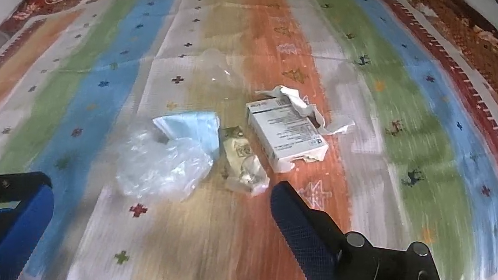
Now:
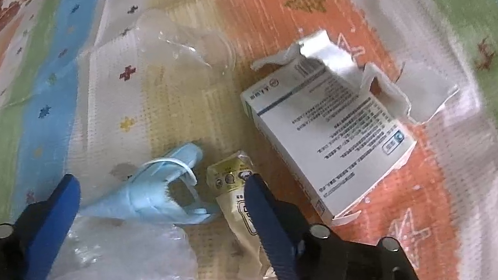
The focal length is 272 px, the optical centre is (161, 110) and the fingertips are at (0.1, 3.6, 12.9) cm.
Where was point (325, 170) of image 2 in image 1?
[278, 141]
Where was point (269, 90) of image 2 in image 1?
[260, 106]
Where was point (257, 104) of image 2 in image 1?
[253, 109]
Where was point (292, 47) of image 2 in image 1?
[278, 89]
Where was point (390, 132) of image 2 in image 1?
[314, 138]
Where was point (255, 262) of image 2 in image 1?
[235, 176]
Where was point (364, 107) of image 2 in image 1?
[305, 125]
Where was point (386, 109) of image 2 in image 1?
[316, 129]
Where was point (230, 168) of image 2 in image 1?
[233, 130]
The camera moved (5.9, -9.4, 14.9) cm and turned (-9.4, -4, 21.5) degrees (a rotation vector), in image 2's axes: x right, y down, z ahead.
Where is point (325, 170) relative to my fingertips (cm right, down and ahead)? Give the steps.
Match in image 1: (278, 141)
Lens distortion: too large to triangulate
Depth by eye ≈ 11.9 cm
Right of the camera ≈ 8.4 cm
Down from the camera ≈ 3.1 cm
From the fingertips = (right, down, depth) − fingertips = (8.4, 3.1, 11.9) − (0.1, 3.6, 12.9) = (8.3, -0.5, -1.0) cm
Would the fingertips close on that exact spot? no
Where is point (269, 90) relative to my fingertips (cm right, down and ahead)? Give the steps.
Match in image 1: (260, 106)
Lens distortion: small
Without the rotation = (260, 106) rotated by (9.4, 4, -21.5) degrees = (267, 19)
Parallax in y = 19 − 90 = -71 px
Pixels from centre = 19 − 110 = -91 px
Depth = (focal length × move down − pixels from centre × move ahead) ÷ parallax = (272 × (-9.4) − (-91) × 14.9) ÷ (-71) = (-2556.8 − (-1355.9)) ÷ (-71) = -1200.9 ÷ (-71) = 16.9 cm
Right of the camera ≈ 7.1 cm
Down from the camera ≈ -1.3 cm
From the fingertips = (right, down, depth) − fingertips = (7.1, -1.3, 16.9) − (0.1, 3.6, 12.9) = (7.0, -4.9, 4.0) cm
Would the fingertips close on that exact spot? no
